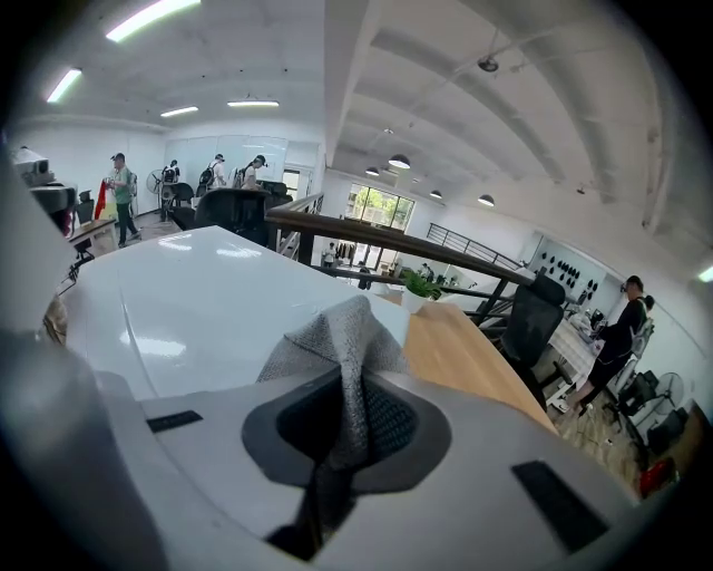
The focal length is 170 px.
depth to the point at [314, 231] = 70 centimetres
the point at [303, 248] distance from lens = 74 centimetres
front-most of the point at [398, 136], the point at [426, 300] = The point at [426, 300]
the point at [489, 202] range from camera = 392 centimetres
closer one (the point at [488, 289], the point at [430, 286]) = The point at [430, 286]
